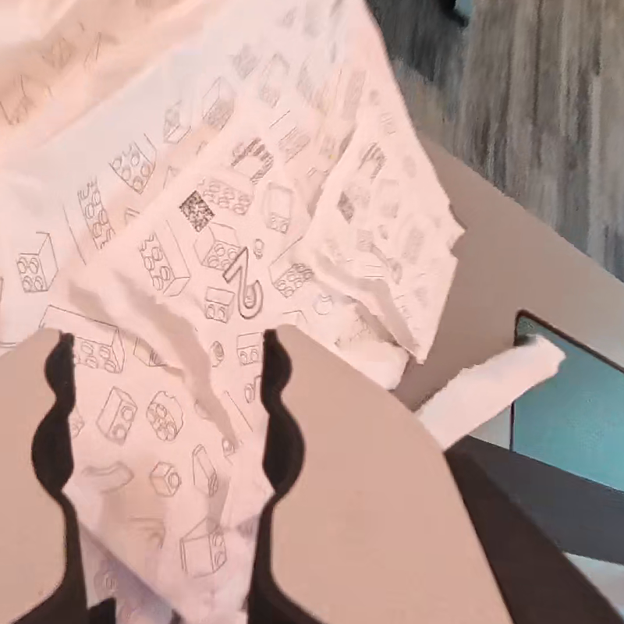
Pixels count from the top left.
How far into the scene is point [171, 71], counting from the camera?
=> 20.1 centimeters.
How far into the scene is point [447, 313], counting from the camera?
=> 35.3 centimeters.
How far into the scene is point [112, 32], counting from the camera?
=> 20.7 centimeters.
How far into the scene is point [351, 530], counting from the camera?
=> 8.1 centimeters.
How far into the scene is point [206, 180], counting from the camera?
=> 22.3 centimeters.
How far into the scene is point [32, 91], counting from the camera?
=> 18.4 centimeters.
